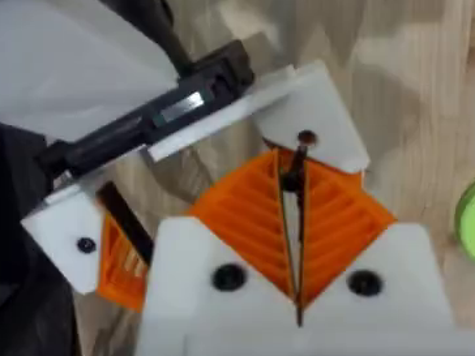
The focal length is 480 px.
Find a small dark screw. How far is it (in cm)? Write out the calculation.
Pixel: (229, 274)
Edges: (212, 277), (245, 277)
Apparent span = 245 − 212 = 33 px
True span ≈ 1.0 cm
Distance = focal length × true span ÷ apparent span = 480 × 1.0 ÷ 33 = 14.5 cm
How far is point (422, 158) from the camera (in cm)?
41.4
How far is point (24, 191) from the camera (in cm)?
137.4
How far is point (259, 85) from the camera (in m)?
0.215
